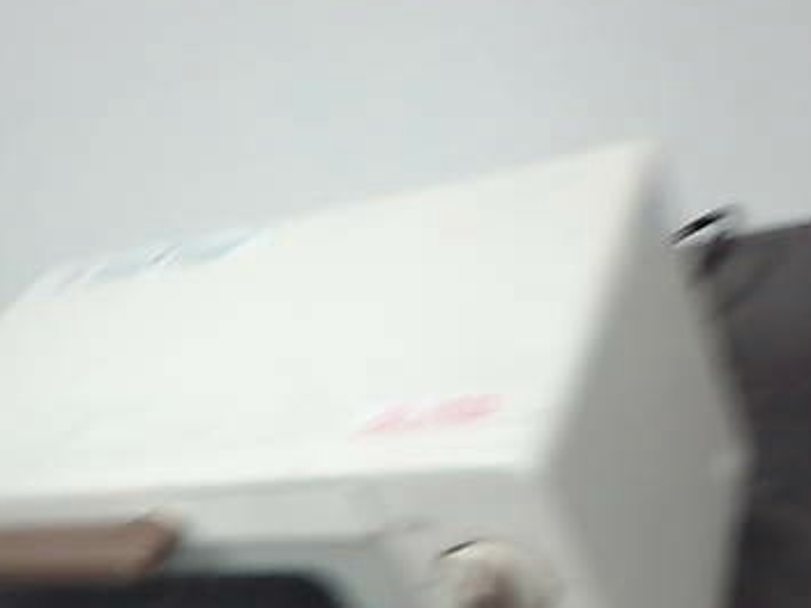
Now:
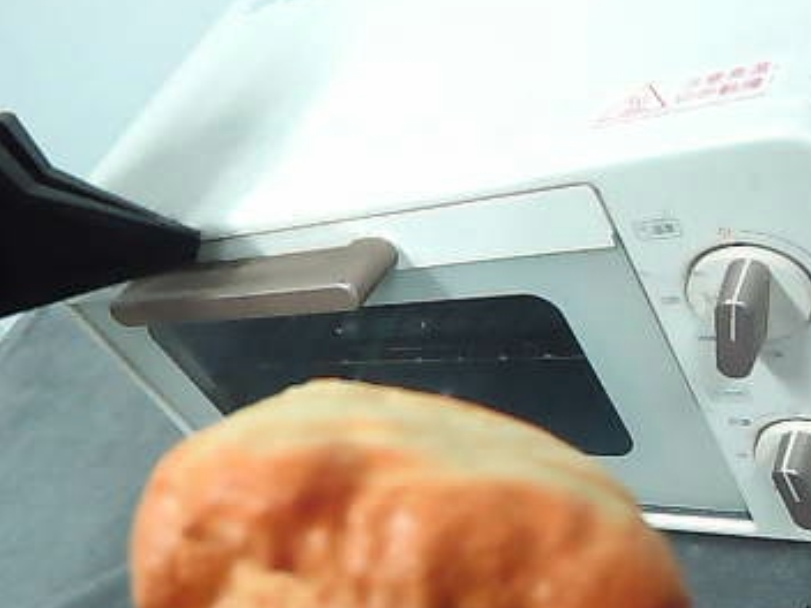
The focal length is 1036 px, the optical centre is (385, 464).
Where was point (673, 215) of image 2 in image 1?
[423, 516]
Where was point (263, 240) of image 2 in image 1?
[49, 513]
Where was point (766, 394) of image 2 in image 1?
out of view
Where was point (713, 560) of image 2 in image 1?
out of view
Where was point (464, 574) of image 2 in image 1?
moved
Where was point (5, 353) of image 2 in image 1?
out of view
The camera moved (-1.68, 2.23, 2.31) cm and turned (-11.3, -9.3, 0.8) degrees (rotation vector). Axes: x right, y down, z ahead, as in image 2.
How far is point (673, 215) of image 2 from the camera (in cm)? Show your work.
Match in image 1: (423, 516)
Lens distortion: small
With the camera's turn undone = (423, 516) rotated by (11.3, 9.3, -0.8) degrees = (595, 307)
Parallax in y = 307 - 215 = 92 px
Pixels from centre = 307 - 464 = -157 px
Depth = (focal length * move down - pixels from centre * move ahead) / parallax = (1036 * 2.23 - (-157) * 2.31) / 92 = (2310.28 - (-362.67)) / 92 = 2672.95 / 92 = 29.1 cm
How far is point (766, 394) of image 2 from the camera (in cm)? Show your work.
Match in image 1: out of view, so can't triangulate
Estimated depth: about 33.0 cm
